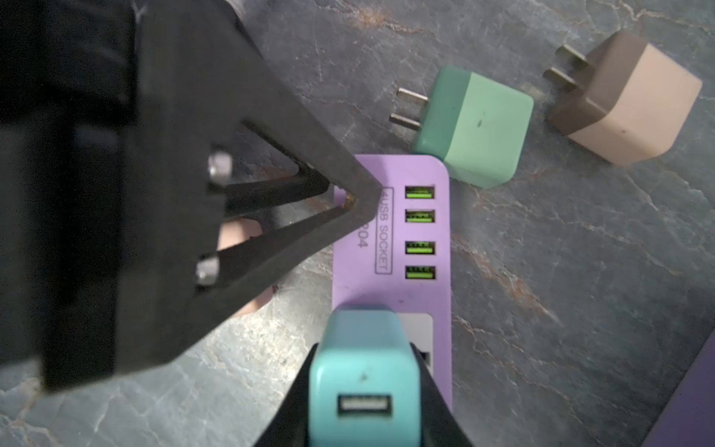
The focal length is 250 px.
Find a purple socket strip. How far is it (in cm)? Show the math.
Position in the image: (371, 259)
Edges: (333, 282), (450, 281)
Size in the image = √((450 − 333)² + (282 − 281)²) = 117 px
True size ≈ 4.8 cm
Depth = focal length × true size ÷ size in the image = 250 × 4.8 ÷ 117 = 10.3 cm
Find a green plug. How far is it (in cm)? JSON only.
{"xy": [475, 117], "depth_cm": 11.2}
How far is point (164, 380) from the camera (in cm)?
13.1
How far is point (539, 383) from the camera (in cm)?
12.9
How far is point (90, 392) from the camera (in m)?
0.13
